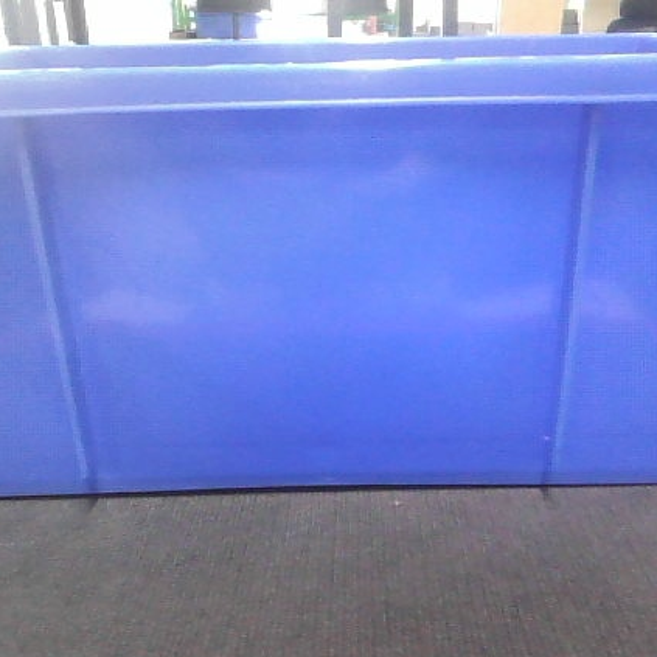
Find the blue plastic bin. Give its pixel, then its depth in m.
(171, 264), 0.283 m
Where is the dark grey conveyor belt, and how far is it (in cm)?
(615, 614), 25.8 cm
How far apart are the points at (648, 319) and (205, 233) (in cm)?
17.3
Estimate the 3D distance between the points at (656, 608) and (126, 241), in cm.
22.9
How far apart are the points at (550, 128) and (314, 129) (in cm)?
8.3
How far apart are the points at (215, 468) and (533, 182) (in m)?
0.17
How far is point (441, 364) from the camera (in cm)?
30.0
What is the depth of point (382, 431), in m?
0.32
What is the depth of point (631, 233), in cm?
28.3
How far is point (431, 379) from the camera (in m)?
0.30
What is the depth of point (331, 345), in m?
0.30
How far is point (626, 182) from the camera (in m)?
0.28
